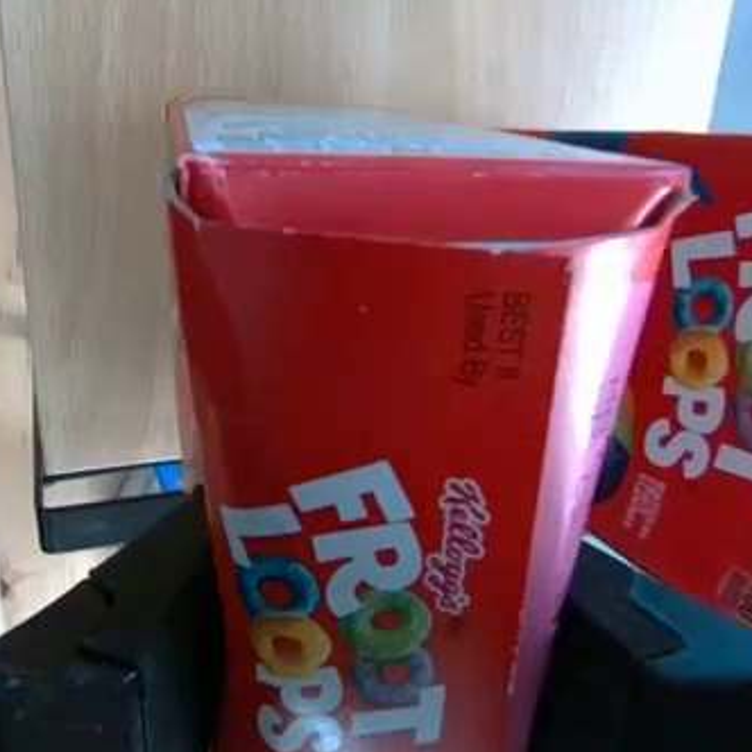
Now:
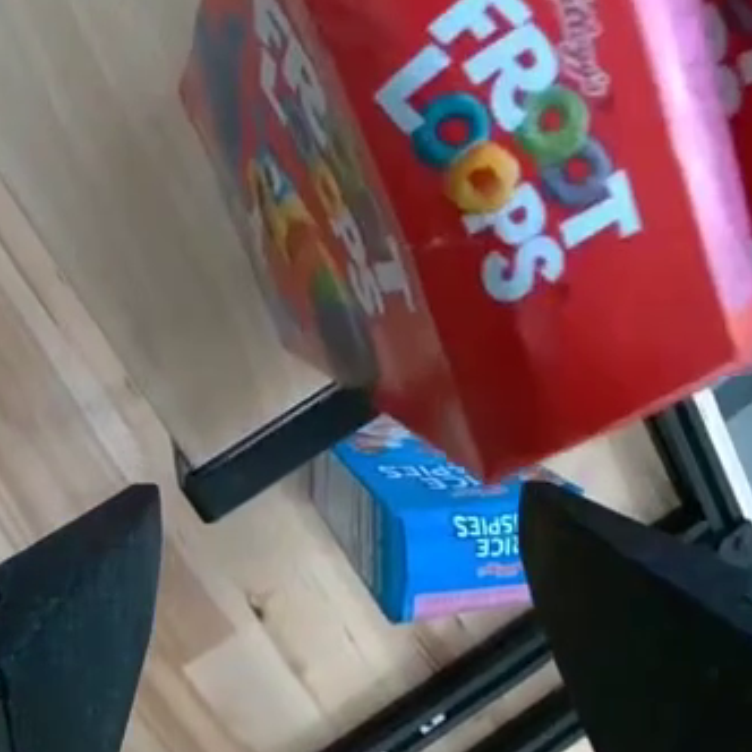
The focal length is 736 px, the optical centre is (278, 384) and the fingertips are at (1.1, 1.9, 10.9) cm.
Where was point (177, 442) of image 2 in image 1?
[42, 439]
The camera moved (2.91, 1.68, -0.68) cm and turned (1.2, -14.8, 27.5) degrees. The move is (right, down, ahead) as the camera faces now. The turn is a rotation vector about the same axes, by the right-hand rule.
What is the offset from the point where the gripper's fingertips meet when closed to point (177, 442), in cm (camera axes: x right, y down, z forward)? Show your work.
Same point in image 1: (42, 439)
Lens distortion: small
With the camera's turn undone = (42, 439) rotated by (-1.2, 14.8, -27.5) degrees = (285, 507)
Shift in x = 285 - 177 = 108 px
Pixels from centre = 285 - 278 = 7 px
Depth = (focal length * move right - pixels from centre * move ahead) / shift = (736 * 2.91 - 7 * (-0.68)) / 108 = (2141.76 - (-4.76)) / 108 = 2146.52 / 108 = 19.9 cm
Right of the camera = (x - centre x) * depth / focal length = (177 - 278) * 19.9 / 736 = -2.7 cm
Down from the camera = (y - centre y) * depth / focal length = (442 - 384) * 19.9 / 736 = 1.6 cm
From the fingertips = (right, down, depth) - fingertips = (-2.7, 1.6, 19.9) - (1.1, 1.9, 10.9) = (-3.8, -0.3, 9.0) cm
Between the fingers? no
